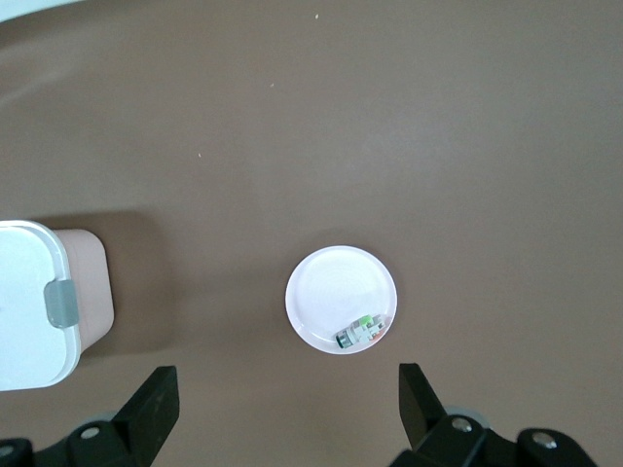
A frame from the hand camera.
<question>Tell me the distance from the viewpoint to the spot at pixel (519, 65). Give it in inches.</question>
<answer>23.1</answer>
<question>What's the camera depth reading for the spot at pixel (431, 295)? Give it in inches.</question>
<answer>24.8</answer>
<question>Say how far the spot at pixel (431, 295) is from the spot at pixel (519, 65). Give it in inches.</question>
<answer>15.4</answer>
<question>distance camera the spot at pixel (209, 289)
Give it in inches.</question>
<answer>25.8</answer>
